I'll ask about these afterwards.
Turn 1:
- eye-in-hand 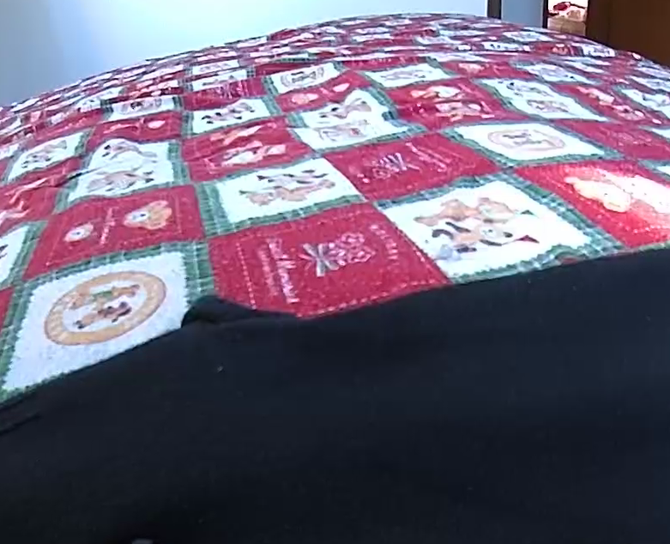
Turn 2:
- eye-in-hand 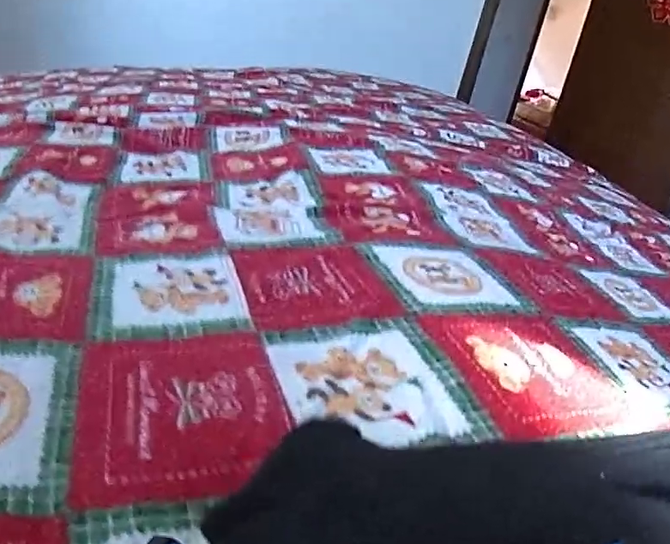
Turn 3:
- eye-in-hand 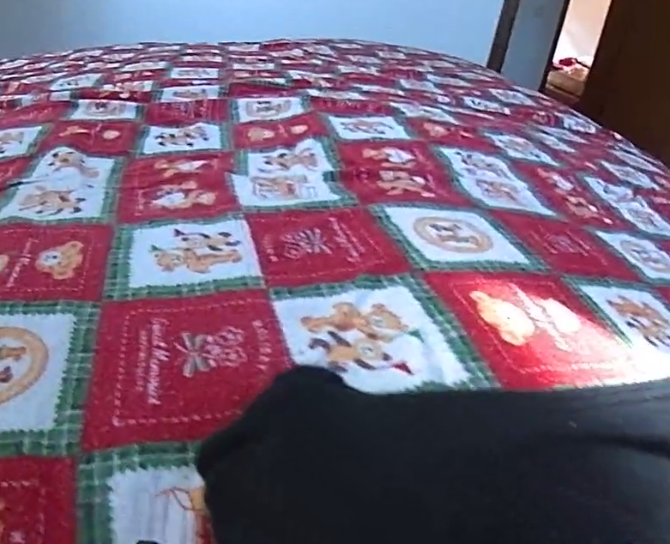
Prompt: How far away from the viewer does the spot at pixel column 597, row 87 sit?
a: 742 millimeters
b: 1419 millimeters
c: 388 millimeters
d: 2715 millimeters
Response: d

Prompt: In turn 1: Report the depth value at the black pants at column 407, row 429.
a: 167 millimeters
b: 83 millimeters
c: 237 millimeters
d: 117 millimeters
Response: d

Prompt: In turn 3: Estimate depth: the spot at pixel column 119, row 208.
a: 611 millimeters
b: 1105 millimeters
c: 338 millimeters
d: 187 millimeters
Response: c

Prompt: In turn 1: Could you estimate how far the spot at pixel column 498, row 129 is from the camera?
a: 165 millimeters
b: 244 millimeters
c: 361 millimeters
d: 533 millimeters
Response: c

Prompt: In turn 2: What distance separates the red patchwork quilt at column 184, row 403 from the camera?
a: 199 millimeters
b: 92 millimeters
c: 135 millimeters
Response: a

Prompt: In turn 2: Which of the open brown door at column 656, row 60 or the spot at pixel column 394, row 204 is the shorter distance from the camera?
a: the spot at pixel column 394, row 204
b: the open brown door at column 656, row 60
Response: a

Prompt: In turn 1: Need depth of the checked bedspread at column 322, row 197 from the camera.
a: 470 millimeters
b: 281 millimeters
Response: b

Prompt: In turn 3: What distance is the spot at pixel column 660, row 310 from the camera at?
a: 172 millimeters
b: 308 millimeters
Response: b

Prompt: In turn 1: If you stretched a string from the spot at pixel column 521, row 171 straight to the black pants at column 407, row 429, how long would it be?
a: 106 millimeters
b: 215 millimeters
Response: b

